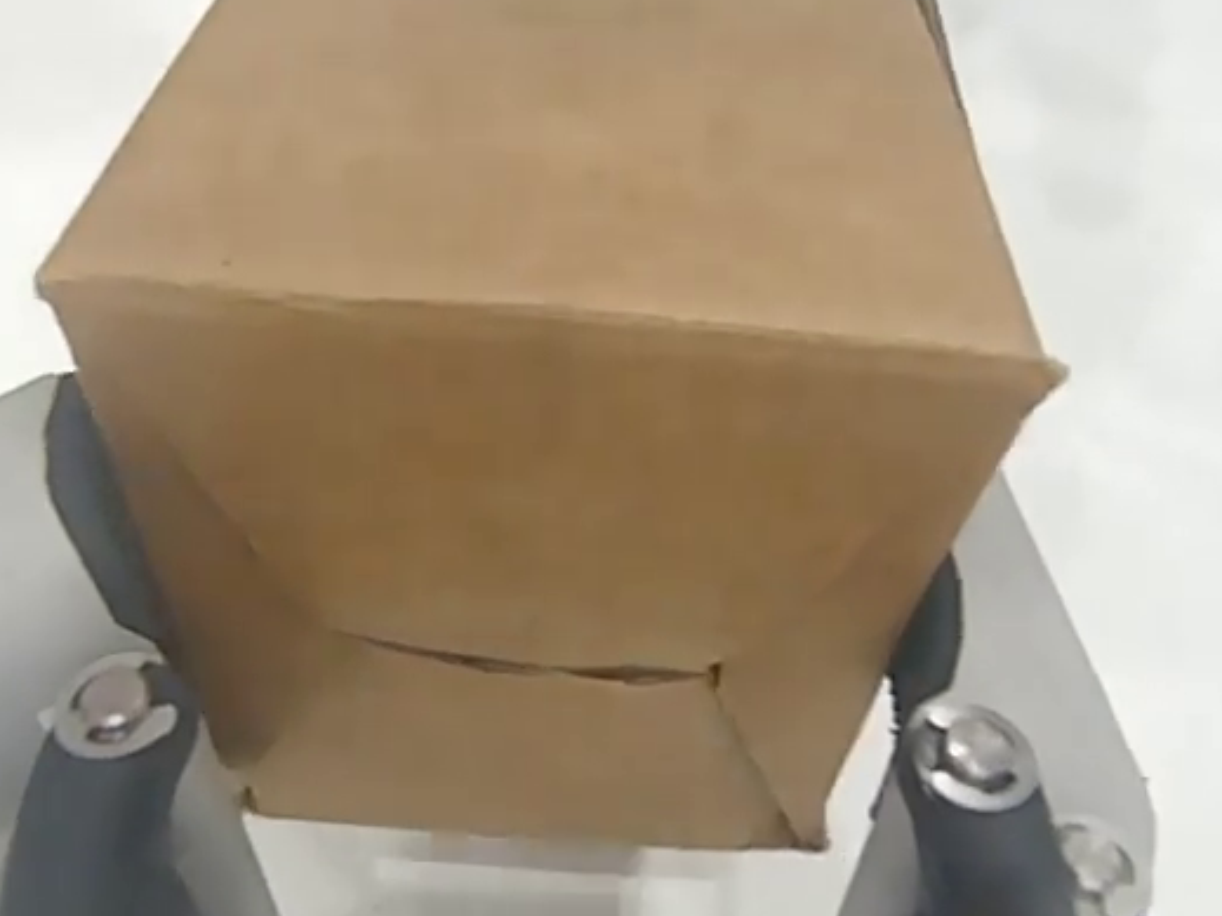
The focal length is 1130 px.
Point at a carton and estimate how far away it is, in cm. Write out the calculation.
Pixel: (545, 377)
Opposite edges: (67, 342), (1016, 436)
Size in pixels = √((1016 − 67)² + (436 − 342)²) = 954 px
Actual size ≈ 7.7 cm
Distance = focal length × actual size / size in pixels = 1130 × 7.7 / 954 = 9.1 cm
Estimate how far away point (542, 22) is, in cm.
11.8
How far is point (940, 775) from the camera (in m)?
0.086
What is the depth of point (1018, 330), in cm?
8.7
